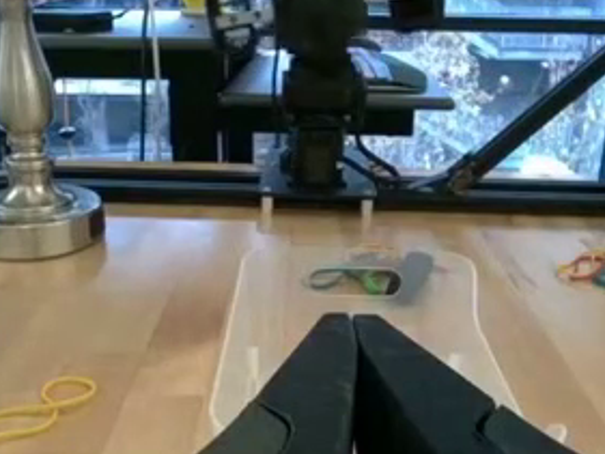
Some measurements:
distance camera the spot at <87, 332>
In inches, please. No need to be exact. 19 inches
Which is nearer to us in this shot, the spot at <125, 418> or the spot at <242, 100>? the spot at <125, 418>
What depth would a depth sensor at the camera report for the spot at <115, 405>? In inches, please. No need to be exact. 16 inches
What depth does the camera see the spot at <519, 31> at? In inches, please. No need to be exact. 117 inches
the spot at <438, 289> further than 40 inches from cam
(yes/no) no
